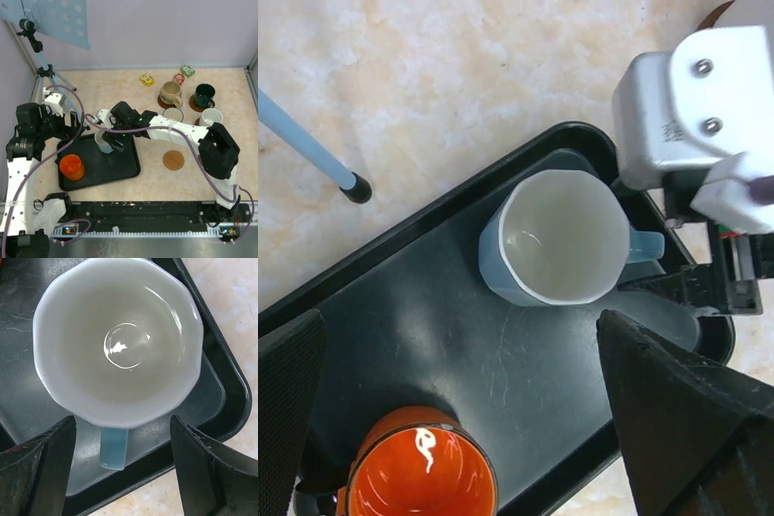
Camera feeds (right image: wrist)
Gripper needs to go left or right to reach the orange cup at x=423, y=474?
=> left
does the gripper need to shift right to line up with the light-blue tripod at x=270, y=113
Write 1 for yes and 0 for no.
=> 0
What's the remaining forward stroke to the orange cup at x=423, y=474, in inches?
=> 0.9 in
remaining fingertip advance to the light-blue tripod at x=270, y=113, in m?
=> 0.147 m
